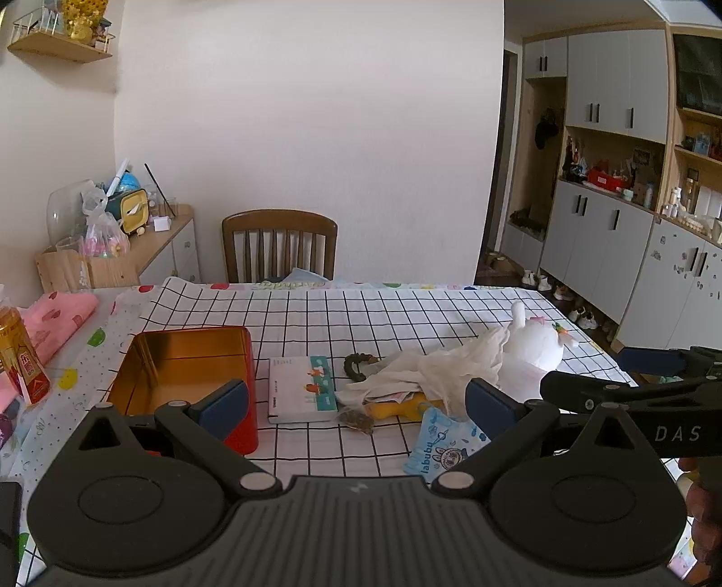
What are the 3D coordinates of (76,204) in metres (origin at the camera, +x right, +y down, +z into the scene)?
(-0.739, -0.255, 0.634)

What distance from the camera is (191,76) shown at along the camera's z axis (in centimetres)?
95.5

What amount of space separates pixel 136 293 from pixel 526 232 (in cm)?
299.8

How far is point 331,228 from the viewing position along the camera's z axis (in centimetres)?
119.1

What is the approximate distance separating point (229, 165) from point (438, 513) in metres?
1.345

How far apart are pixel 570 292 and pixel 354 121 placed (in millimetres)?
2229

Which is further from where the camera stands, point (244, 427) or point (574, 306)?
point (574, 306)

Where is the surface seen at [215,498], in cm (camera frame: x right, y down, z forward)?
(-2.6, 3.6, 5.1)

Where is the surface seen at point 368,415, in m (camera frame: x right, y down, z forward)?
(0.014, 0.141, 0.402)

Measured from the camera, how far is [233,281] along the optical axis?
1.323 meters

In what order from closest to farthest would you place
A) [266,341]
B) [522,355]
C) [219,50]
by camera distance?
[522,355] → [266,341] → [219,50]

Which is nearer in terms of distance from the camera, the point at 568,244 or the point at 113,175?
the point at 113,175

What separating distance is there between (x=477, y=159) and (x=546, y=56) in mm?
1977

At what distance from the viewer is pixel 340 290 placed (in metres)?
0.727

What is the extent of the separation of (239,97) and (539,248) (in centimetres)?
258.1

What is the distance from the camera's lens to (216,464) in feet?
0.208

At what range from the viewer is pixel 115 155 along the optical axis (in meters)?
1.014

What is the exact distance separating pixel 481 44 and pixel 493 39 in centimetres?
7.5

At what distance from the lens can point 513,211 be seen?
3030 millimetres

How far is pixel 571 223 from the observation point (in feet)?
7.227

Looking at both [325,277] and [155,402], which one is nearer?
[155,402]

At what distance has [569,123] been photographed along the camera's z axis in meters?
2.005

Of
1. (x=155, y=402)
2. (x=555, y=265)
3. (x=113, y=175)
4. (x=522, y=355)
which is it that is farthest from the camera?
(x=555, y=265)
